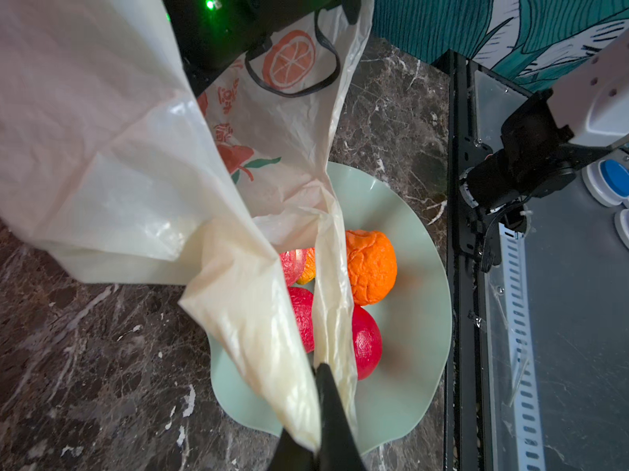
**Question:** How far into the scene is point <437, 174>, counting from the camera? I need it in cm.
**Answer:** Depth: 39.1 cm.

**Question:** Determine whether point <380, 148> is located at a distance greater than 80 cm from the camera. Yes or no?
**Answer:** no

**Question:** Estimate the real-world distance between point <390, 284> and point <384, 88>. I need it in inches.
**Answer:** That's roughly 12.6 in.

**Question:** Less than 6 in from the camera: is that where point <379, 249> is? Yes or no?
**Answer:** no

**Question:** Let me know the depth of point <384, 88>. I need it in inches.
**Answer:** I'd estimate 16.4 in.

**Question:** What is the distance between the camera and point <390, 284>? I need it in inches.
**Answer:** Approximately 9.5 in.

